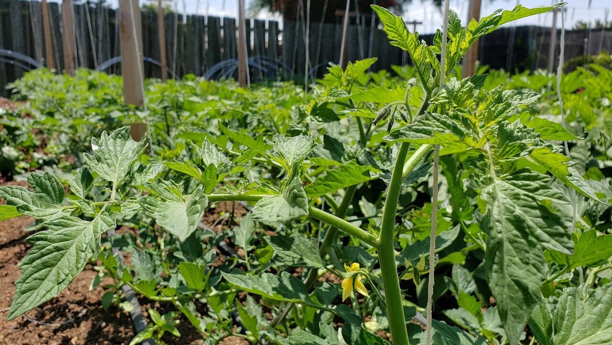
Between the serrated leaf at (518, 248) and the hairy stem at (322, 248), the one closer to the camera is the serrated leaf.
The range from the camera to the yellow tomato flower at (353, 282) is 41.1 centimeters.
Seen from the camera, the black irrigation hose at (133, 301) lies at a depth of 70.4 centimeters.
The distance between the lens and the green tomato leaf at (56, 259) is 35.2 centimeters.
